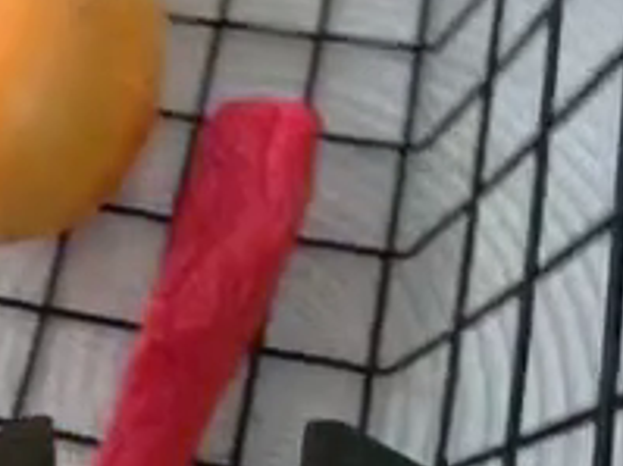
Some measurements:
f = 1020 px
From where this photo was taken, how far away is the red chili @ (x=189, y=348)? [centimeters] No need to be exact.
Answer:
21 centimeters.
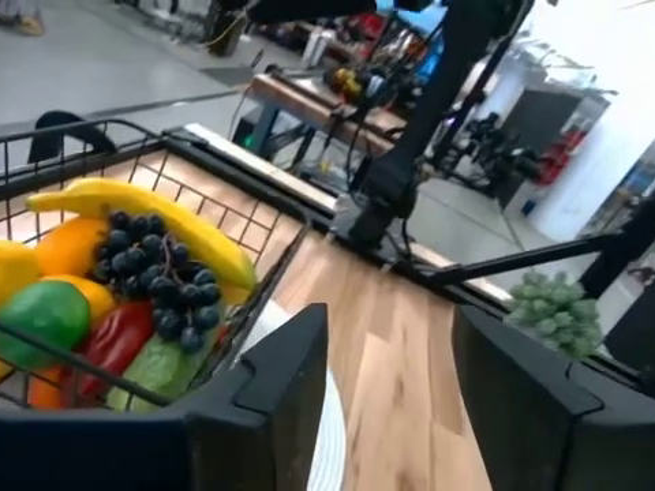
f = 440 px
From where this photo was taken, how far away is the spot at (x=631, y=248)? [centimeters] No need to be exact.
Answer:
64 centimeters.
